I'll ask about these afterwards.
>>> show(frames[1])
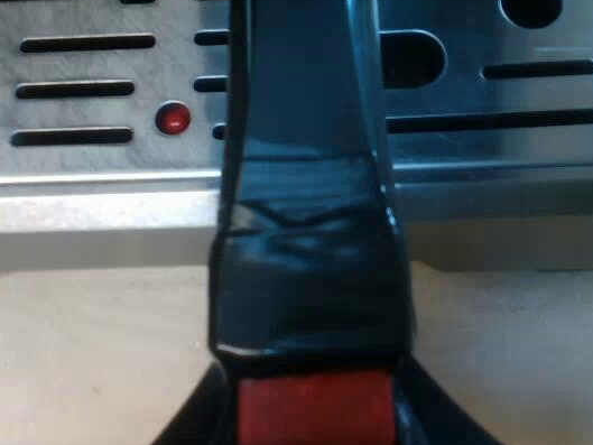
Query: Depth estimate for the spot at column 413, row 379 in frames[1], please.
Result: Its depth is about 89 mm.
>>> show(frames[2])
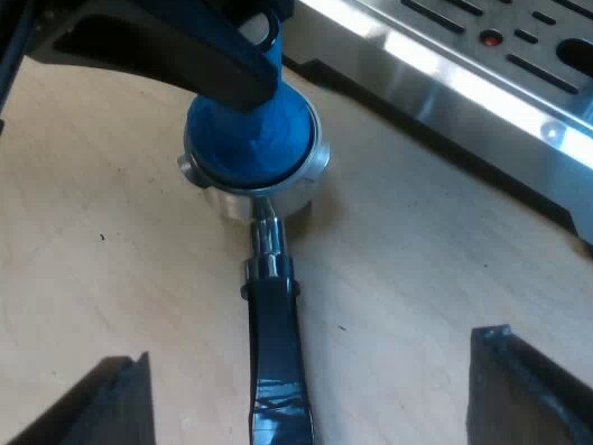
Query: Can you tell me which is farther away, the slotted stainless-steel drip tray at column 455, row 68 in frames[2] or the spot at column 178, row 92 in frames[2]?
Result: The spot at column 178, row 92 in frames[2] is more distant.
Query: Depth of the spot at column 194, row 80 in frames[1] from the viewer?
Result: Roughly 213 mm from the viewpoint.
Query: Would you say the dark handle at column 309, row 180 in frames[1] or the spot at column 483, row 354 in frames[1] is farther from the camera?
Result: The spot at column 483, row 354 in frames[1] is the farther one.
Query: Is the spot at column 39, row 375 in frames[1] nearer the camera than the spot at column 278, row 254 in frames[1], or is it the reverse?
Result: Pretty sure it's the spot at column 278, row 254 in frames[1].
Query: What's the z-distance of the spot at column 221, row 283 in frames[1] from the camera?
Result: 90 mm, roughly.
